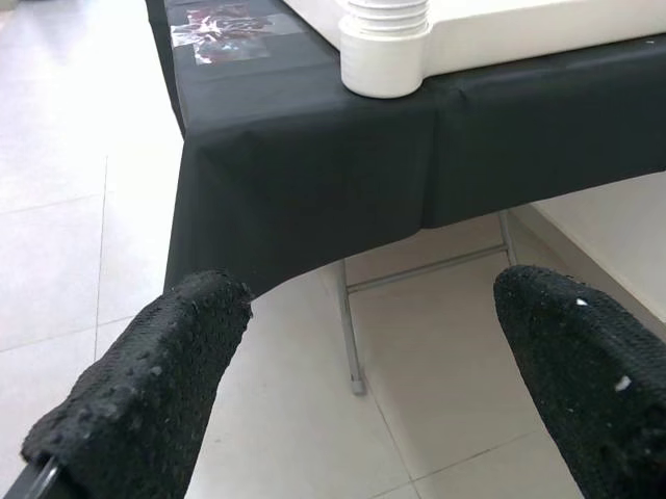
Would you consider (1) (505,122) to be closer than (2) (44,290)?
Yes

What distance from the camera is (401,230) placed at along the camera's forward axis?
330mm

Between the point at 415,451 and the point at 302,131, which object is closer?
the point at 302,131

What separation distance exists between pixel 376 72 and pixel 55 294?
3.806 feet

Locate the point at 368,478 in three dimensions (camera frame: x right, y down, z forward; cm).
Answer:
(5.2, 42.9, 77.8)

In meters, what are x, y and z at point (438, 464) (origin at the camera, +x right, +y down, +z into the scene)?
(0.185, 0.412, 0.799)

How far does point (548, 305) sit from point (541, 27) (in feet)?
0.90

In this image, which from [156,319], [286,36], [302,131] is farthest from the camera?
[286,36]

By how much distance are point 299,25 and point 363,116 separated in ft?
0.55

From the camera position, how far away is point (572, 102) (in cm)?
30.4

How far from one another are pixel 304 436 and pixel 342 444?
7.7cm

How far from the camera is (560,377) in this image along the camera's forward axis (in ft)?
0.25

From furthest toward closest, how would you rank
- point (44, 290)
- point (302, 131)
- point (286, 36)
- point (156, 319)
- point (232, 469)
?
point (44, 290) > point (232, 469) > point (286, 36) > point (302, 131) > point (156, 319)

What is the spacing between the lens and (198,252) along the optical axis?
10.89 inches

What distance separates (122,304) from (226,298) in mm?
1127

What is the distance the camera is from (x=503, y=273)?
101mm

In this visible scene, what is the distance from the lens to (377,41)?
24.6 centimetres

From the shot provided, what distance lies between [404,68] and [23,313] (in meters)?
1.19

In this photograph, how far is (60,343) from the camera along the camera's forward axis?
98.1 cm

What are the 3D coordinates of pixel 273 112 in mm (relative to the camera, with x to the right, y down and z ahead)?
(-40, -81, 253)

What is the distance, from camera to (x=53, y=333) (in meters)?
1.00

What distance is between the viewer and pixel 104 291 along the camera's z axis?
110.1 cm

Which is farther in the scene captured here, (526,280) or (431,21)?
(431,21)
